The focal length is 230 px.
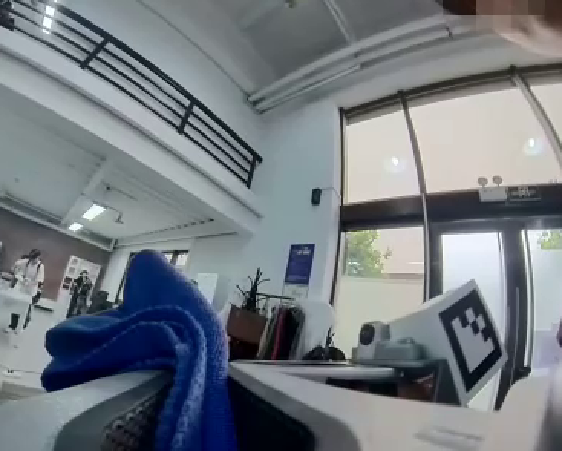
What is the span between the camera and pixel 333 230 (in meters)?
2.68

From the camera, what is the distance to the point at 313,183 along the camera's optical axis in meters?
3.01

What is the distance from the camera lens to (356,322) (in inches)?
93.06

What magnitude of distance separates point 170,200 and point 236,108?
1.87m

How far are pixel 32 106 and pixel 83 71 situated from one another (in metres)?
0.54

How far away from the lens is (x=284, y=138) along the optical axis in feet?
12.12

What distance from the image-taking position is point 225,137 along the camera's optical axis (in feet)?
10.53

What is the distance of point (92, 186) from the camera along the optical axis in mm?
2545

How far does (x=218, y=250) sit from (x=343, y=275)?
181.9 centimetres

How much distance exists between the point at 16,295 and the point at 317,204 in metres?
4.78

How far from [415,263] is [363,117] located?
7.520ft

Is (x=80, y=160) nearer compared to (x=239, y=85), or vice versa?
(x=80, y=160)

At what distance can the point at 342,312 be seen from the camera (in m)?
2.48

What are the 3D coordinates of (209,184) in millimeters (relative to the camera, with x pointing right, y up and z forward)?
(-794, 476, 2531)

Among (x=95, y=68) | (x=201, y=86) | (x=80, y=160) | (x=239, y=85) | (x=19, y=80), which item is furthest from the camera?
(x=239, y=85)

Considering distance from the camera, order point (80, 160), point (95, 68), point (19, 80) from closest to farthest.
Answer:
1. point (19, 80)
2. point (95, 68)
3. point (80, 160)

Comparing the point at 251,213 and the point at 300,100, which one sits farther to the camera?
the point at 300,100

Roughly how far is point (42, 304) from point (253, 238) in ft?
20.93

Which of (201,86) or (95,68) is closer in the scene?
(95,68)

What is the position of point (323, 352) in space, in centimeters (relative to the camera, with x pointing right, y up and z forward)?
(40.0, -102.4, 181.2)

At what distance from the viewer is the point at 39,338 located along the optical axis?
234.9 centimetres

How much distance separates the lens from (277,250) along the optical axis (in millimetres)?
2806

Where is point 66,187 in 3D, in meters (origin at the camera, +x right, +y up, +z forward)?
(-3.707, 0.799, 2.957)
